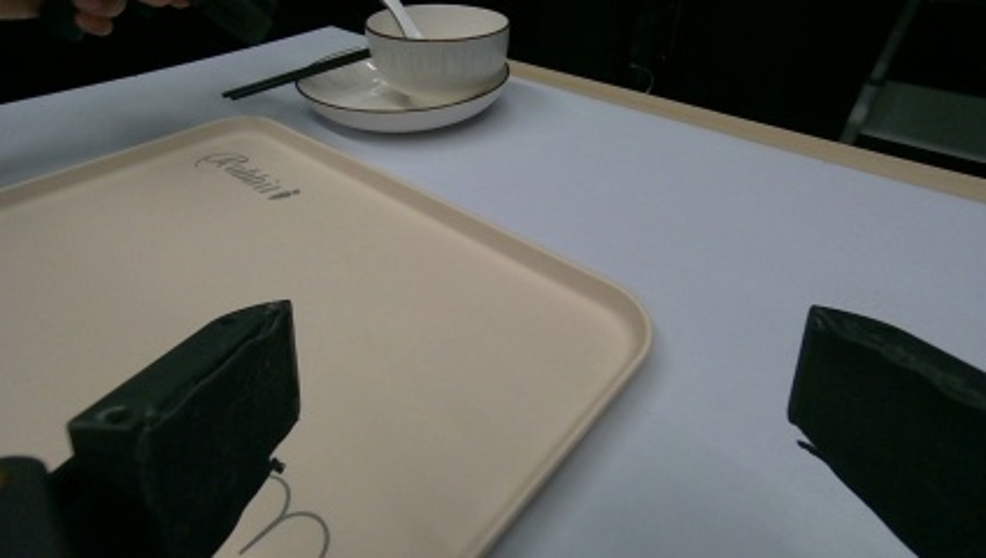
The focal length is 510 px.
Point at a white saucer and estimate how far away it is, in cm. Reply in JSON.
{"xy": [408, 115], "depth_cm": 37.3}
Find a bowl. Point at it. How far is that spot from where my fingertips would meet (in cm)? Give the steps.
Where the fingertips would meet: at (532, 308), depth ≈ 11.2 cm
Bowl: at (443, 66), depth ≈ 38.0 cm
Forward = object depth − fingertip depth = 38.0 − 11.2 = 26.8 cm
Right of the fingertips ≈ -4.6 cm
Down from the fingertips ≈ -16.6 cm
Distance = √(forward² + right² + down²) = √(26.8² + (-4.6)² + (-16.6)²) = 31.9 cm
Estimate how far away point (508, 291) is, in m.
0.26
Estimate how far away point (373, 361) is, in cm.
22.8
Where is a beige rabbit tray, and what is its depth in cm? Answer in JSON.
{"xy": [473, 345], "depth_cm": 23.3}
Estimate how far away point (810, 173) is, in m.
0.35
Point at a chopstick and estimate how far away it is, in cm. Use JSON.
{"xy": [275, 82], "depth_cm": 44.4}
